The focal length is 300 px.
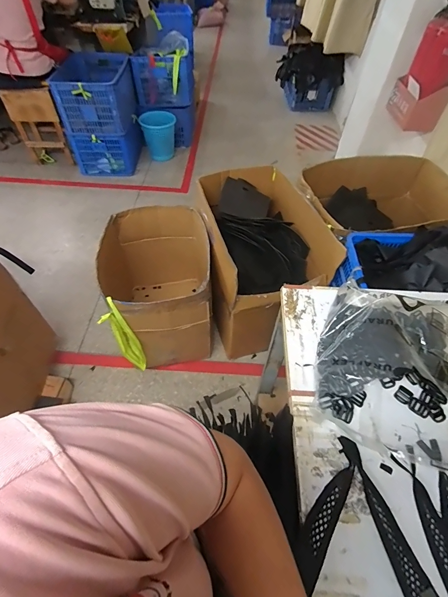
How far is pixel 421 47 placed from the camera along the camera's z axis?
54.49 inches

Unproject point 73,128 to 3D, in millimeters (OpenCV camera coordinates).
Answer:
(-969, -1093, 1941)

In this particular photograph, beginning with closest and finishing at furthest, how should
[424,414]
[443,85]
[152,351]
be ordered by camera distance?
1. [424,414]
2. [152,351]
3. [443,85]

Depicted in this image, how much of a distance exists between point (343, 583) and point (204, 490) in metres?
0.312

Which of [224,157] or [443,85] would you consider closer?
[443,85]

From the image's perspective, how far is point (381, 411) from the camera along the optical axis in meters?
0.554

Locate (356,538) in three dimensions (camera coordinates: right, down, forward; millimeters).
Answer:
(193, 348, 439)

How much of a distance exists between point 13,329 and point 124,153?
1.527 meters

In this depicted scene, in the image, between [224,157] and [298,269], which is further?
[224,157]

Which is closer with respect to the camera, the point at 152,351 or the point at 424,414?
the point at 424,414

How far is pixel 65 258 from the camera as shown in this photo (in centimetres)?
175.1

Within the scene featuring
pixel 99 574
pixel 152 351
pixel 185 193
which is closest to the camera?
pixel 99 574

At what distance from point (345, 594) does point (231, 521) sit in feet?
0.835

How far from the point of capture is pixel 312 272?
47.64 inches

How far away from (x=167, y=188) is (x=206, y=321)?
1357mm

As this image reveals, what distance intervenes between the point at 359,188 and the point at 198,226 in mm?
814

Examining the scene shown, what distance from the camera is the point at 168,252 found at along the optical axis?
1491mm

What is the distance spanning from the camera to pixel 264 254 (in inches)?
50.93

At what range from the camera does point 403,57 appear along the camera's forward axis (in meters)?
1.479

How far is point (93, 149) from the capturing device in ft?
6.511

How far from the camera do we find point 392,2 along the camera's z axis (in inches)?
61.61

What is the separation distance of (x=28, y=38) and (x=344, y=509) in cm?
235.0

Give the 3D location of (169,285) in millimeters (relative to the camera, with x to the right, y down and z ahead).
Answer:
(-293, -71, 1628)
